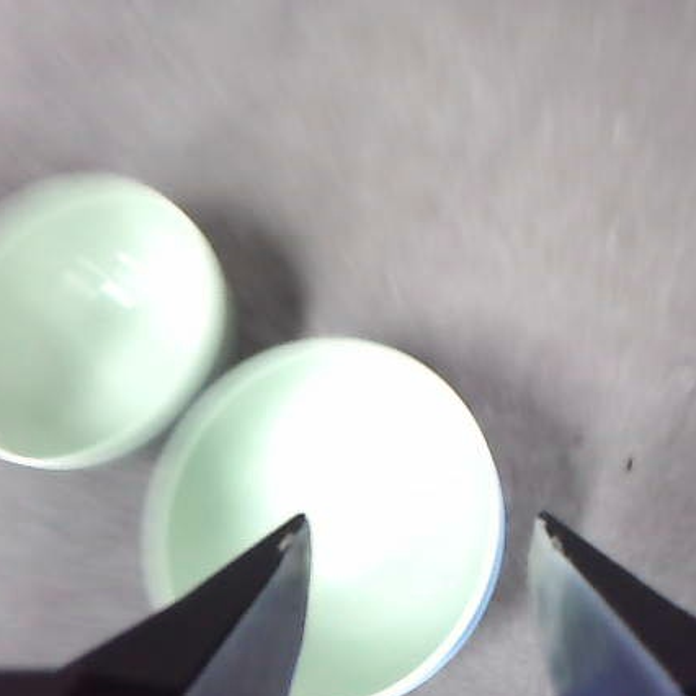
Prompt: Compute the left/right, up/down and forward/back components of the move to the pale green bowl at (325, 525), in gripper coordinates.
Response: Left by 43 millimetres, down by 105 millimetres, forward by 173 millimetres.

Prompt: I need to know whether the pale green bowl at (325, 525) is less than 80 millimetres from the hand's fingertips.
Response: Nope.

